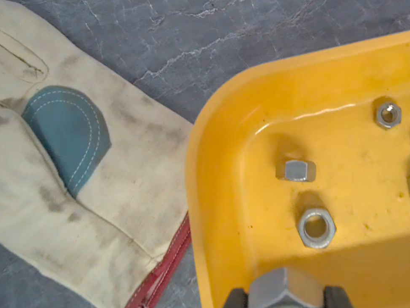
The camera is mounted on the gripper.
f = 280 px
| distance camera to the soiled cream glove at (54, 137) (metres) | 0.242 |
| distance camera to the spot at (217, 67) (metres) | 0.221 |
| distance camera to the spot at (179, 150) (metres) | 0.214 |
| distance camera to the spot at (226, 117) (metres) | 0.162 |
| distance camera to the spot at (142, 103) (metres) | 0.225 |
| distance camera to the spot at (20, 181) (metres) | 0.234 |
